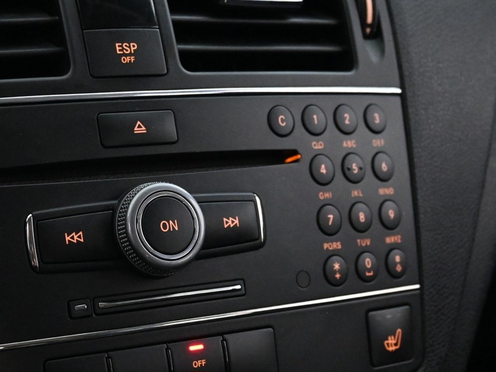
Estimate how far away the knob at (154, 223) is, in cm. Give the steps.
Edges: (159, 181), (159, 276)
True span: about 3.1 cm
Span in pixels = 276 - 181 = 95 px
Focal length: about 1090 px
Distance from the camera = focal length * true span / span in pixels = 1090 * 3.1 / 95 = 35.6 cm
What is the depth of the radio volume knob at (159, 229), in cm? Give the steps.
Edges: (159, 181), (159, 276)
True span: about 3.1 cm
Span in pixels = 276 - 181 = 95 px
Distance from the camera = focal length * true span / span in pixels = 1090 * 3.1 / 95 = 35.6 cm
